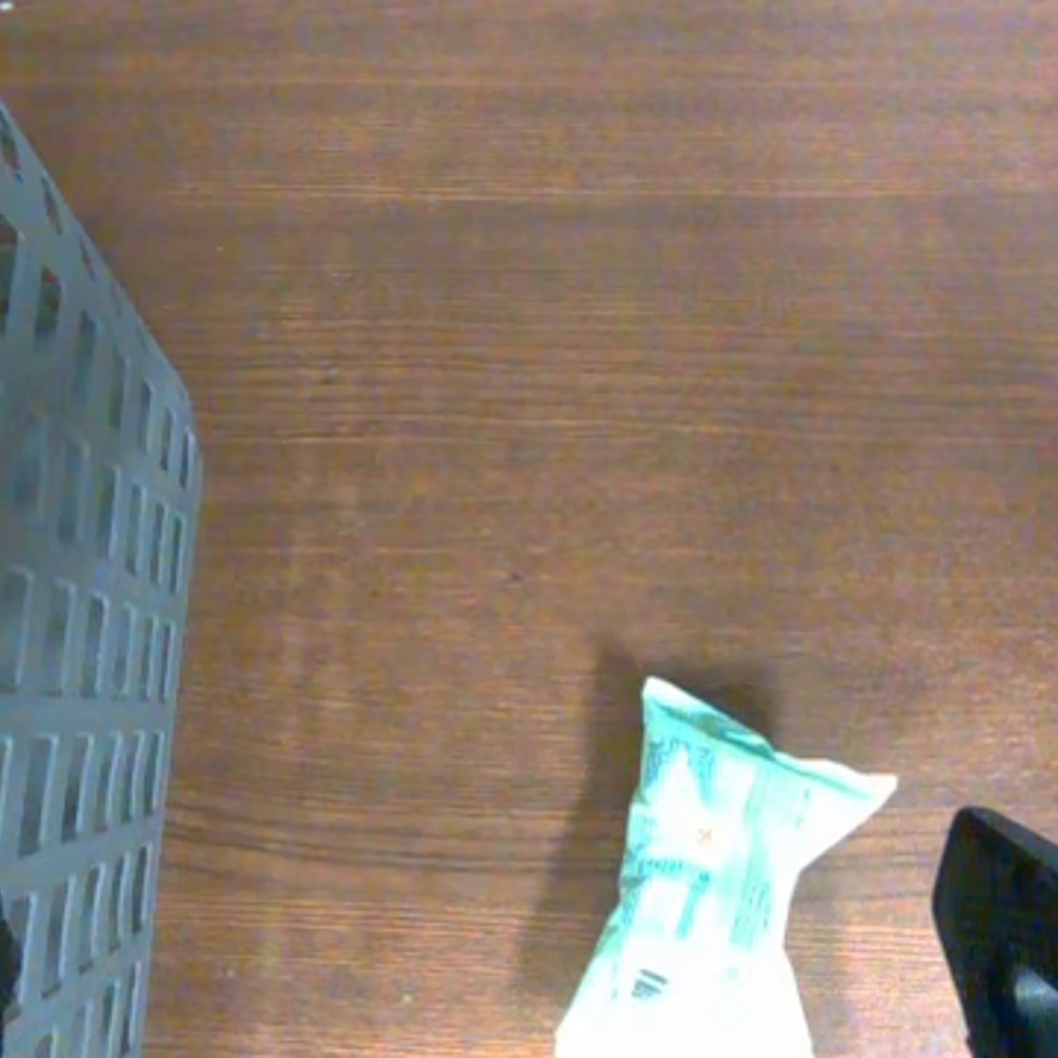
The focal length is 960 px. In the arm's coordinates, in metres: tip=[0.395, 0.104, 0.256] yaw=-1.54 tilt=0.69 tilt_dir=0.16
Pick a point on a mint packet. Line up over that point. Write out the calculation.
Mint packet: pixel (747, 809)
Spot straight below the gripper: (544, 788)
Offset right in the picture ≈ 0.067 m
Offset up in the picture ≈ -0.005 m
Picture right, in the arm's axes = (cos(yaw), sin(yaw)) = (cos(-1.54), sin(-1.54)) = (0.031, -1.000)
Picture up, in the arm's axes = (-sin(yaw), cos(yaw)) = (1.000, 0.031)
Move = offset right · picture right + offset up · picture up = 0.067 · (0.031, -1.000) + (-0.005) · (1.000, 0.031) = (-0.003, -0.067) m
Goal = tip + move = (0.395, 0.104) + (-0.003, -0.067) = (0.392, 0.037) m
Distance to move = √((-0.003)² + (-0.067)²) = 0.067 m
Lined up before the move (within 0.02 m)? 0.067 ≥ 0.02, so no
